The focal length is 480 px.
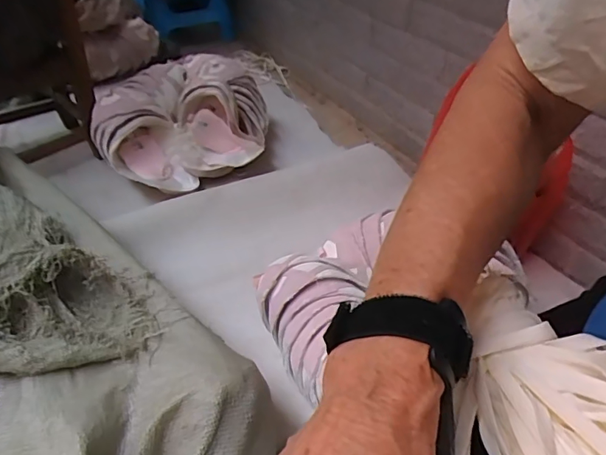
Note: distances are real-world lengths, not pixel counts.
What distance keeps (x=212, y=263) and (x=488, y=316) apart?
67.8 centimetres

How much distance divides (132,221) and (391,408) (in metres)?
0.812

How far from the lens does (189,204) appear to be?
977 mm

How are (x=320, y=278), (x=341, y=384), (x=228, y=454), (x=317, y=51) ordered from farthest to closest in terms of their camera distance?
(x=317, y=51)
(x=320, y=278)
(x=228, y=454)
(x=341, y=384)

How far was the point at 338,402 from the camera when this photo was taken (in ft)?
0.663

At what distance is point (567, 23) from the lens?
215 millimetres

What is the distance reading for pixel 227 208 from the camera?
101.1 centimetres

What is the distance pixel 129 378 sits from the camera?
51.5 cm

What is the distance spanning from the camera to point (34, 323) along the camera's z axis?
0.540 m

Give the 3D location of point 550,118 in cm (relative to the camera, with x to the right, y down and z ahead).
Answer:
(14.0, -6.2, 27.2)

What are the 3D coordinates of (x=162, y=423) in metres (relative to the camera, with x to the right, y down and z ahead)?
(-0.137, 0.191, 0.470)

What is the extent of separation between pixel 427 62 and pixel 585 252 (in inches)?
18.97

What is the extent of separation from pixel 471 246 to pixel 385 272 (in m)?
0.044

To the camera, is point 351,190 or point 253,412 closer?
point 253,412

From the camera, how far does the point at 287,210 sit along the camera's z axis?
3.502 feet

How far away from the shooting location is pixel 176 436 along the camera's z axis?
46.8 centimetres

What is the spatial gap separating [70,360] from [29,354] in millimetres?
41

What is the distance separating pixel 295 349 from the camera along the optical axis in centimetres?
62.3

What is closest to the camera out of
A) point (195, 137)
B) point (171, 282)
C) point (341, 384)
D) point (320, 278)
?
point (341, 384)

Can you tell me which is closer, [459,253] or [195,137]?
[459,253]

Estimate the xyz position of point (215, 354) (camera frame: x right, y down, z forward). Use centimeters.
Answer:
(-9.4, 13.6, 51.3)

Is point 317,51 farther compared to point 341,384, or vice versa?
point 317,51

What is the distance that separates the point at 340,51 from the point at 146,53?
2.403ft
